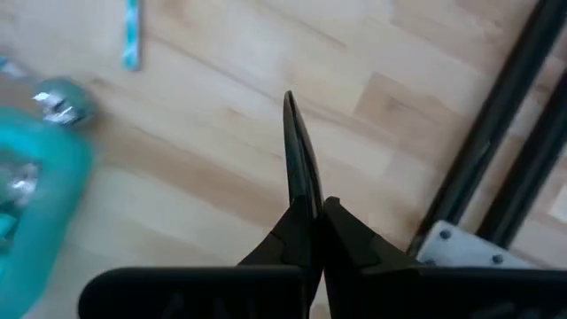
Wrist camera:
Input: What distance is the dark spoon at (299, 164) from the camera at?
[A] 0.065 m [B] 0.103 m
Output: B
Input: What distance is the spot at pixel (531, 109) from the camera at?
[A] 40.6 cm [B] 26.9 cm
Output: B
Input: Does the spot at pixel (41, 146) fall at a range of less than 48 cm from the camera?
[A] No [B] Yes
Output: B
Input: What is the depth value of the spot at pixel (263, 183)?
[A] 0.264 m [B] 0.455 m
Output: A
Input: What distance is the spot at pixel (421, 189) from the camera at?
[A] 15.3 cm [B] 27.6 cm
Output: B
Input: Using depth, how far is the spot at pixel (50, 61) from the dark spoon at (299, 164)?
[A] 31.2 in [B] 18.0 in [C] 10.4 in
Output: C
